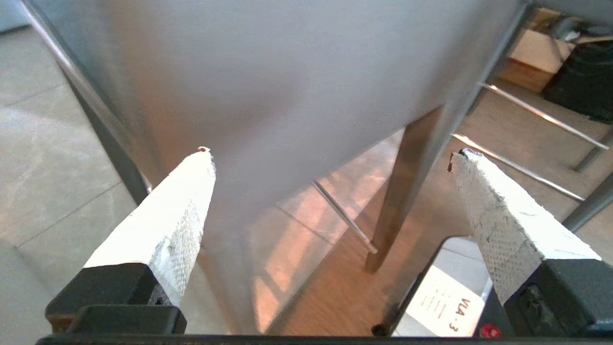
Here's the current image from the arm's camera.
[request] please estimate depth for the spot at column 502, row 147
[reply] Looks like 46.9 inches.
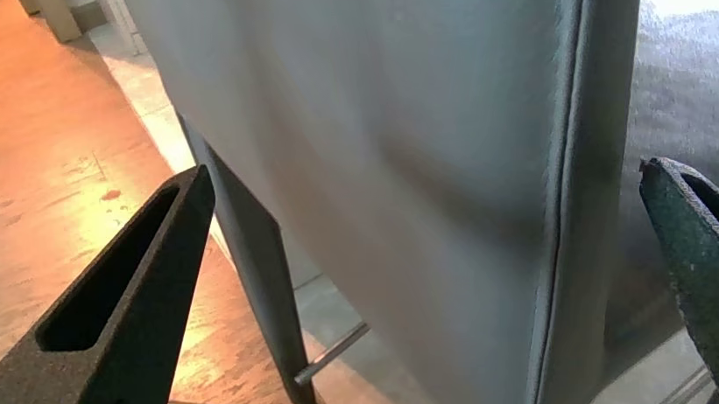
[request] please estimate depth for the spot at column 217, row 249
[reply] Looks like 41.2 inches.
